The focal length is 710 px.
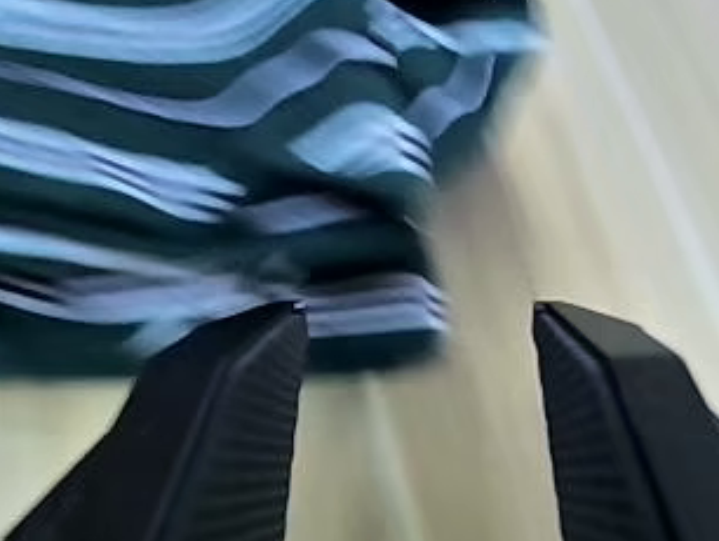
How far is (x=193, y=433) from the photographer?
0.219ft

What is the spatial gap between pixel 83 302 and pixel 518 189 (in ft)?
0.309

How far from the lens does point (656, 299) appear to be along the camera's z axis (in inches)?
6.29

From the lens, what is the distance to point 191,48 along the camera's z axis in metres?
0.140

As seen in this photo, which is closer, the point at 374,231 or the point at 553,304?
the point at 553,304

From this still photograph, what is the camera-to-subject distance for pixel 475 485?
128 mm

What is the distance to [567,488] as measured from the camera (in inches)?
3.23

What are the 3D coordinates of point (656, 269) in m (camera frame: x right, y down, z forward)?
(0.071, 0.000, 0.164)

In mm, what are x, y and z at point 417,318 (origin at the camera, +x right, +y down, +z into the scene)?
(11, 9, 132)

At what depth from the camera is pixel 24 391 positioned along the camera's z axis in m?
0.117

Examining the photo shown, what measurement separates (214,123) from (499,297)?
0.215 ft

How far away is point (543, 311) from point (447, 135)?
0.057 meters

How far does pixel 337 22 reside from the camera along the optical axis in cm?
14.5

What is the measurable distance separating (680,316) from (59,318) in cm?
12.8

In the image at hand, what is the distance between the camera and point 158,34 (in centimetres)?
14.0

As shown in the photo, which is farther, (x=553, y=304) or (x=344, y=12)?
(x=344, y=12)

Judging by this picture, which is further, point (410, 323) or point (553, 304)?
point (410, 323)

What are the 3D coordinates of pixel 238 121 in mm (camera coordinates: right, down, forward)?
(-22, -28, 135)

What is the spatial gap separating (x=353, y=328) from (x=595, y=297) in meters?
0.059

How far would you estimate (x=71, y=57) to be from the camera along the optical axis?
13.5 centimetres
